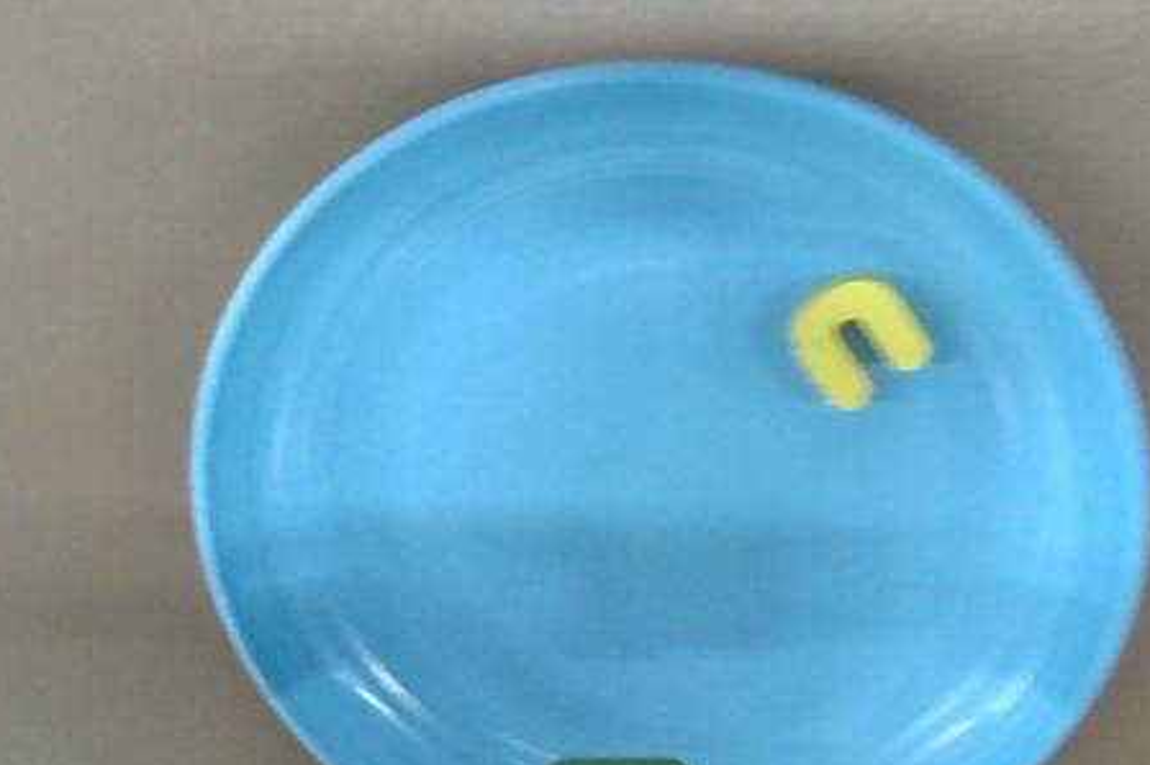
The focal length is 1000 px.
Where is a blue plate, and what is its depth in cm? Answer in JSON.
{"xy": [532, 501], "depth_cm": 22.6}
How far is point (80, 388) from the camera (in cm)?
22.3
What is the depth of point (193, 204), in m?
0.20
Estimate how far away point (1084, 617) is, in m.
0.21
